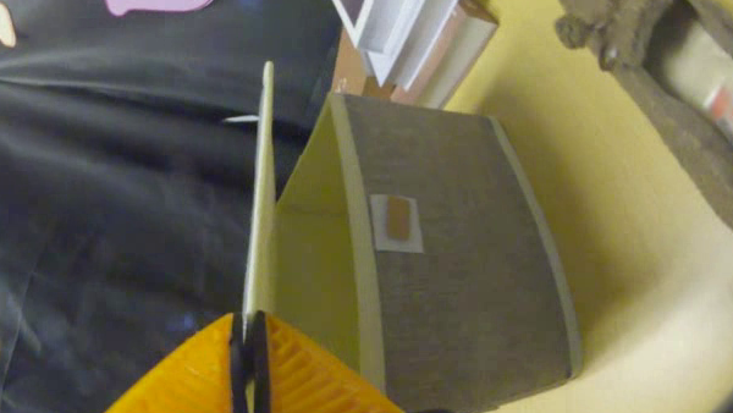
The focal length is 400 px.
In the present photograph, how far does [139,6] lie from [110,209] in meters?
0.585

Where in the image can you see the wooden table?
[634,243]

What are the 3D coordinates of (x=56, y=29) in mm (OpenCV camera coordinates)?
(-817, -550, 745)

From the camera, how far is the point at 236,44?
902 millimetres

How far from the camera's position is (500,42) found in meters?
0.356

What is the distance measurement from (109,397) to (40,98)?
0.958 m

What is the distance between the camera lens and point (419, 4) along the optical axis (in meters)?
0.355

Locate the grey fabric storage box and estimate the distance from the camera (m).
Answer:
(457, 255), 0.236 m

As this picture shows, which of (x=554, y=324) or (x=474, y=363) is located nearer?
(x=474, y=363)

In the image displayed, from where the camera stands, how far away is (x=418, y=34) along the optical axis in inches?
15.32

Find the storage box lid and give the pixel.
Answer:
[263,196]

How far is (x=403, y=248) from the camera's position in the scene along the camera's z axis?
0.735 ft

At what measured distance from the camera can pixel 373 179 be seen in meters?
0.247

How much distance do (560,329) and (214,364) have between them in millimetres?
222

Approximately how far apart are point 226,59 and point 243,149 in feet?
0.940

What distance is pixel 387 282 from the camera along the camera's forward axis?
0.207 meters

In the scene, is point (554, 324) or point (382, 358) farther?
point (554, 324)

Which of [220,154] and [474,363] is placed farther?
[220,154]

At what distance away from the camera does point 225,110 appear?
104.8 cm

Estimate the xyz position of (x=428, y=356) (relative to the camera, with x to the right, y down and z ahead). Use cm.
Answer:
(3.6, 8.6, 19.0)
